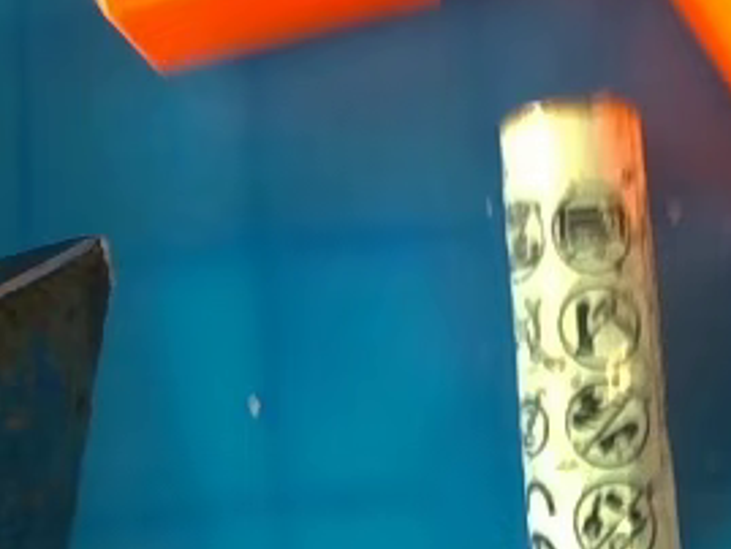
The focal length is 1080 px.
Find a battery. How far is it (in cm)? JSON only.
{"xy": [591, 414], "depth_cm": 9.9}
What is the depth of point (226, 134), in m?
0.116
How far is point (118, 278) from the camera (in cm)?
11.3
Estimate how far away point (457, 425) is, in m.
0.110
